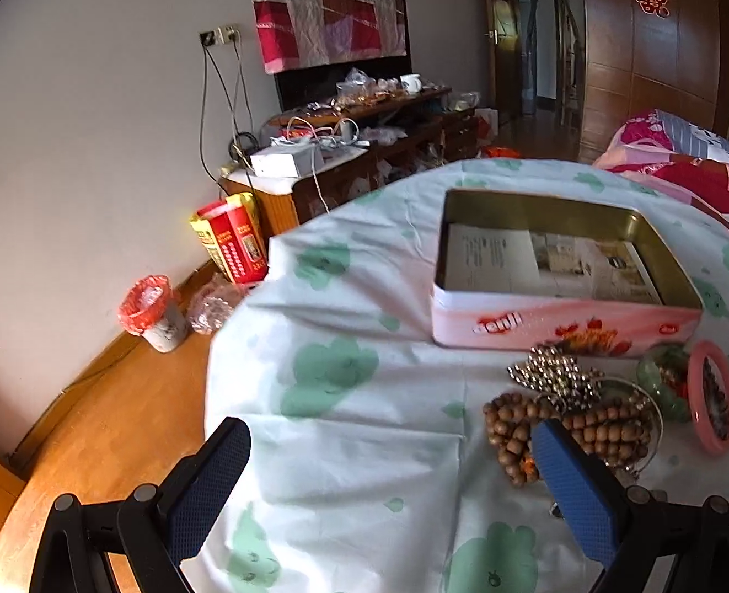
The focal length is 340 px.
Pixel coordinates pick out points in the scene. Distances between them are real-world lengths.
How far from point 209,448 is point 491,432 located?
0.13 metres

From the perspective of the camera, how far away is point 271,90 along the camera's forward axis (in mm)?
1262

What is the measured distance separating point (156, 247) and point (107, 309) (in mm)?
327

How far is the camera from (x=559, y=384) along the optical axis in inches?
6.55

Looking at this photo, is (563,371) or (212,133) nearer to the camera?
(563,371)

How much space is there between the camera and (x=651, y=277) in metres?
0.22

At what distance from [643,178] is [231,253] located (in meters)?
1.30

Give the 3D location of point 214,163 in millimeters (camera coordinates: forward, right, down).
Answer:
(1236, -626, -559)

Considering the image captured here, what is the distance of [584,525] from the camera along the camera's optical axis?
5.6 cm

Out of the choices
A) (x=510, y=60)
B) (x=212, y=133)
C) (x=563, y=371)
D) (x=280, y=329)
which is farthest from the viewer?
(x=510, y=60)

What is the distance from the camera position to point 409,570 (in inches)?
4.24

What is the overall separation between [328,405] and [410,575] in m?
0.10

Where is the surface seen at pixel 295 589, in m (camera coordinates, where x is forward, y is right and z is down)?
(0.113, -0.036, 0.136)

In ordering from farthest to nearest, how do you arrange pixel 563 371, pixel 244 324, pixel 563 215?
pixel 563 215, pixel 244 324, pixel 563 371

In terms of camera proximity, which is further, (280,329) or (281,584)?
(280,329)

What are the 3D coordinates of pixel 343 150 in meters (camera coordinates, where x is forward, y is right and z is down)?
(1.180, -0.083, -0.544)

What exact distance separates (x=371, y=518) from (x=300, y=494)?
38 millimetres

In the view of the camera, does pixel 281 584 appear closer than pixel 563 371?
Yes

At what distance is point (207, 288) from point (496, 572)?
1302 millimetres

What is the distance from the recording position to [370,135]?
130.8cm

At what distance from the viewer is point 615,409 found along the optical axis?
13.1 cm

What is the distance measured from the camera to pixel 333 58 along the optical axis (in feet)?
4.09

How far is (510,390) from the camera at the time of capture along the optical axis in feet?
0.59
